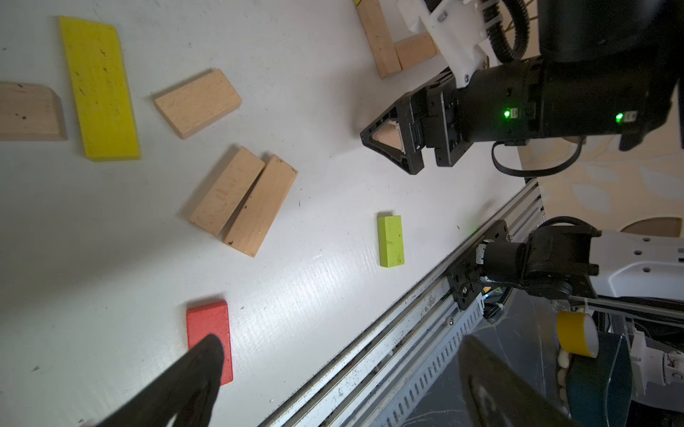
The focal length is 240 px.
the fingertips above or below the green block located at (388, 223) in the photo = below
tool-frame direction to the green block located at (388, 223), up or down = down
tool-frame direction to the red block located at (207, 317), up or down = down
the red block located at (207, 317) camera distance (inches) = 7.4
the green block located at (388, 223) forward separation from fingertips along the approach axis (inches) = 7.7
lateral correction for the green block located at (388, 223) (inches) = 2.4 right
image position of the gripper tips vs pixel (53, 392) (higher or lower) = higher
